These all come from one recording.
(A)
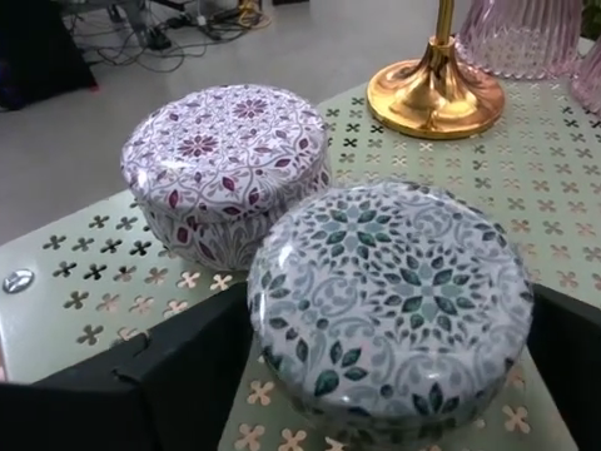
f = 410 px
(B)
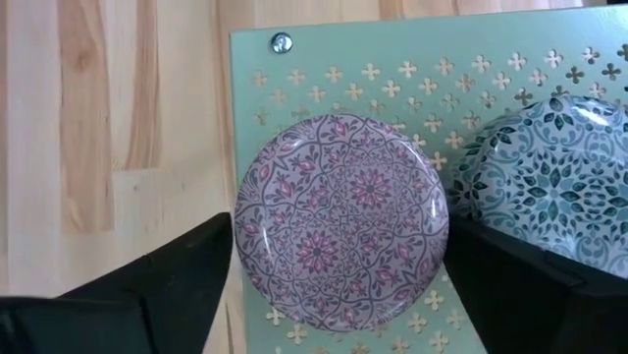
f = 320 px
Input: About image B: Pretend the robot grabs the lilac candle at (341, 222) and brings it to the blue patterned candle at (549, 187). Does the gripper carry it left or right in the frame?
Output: right
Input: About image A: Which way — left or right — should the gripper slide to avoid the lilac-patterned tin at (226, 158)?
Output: right
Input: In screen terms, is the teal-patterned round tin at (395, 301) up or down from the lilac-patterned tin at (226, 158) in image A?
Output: down
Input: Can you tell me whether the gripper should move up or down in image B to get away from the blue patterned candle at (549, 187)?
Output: down
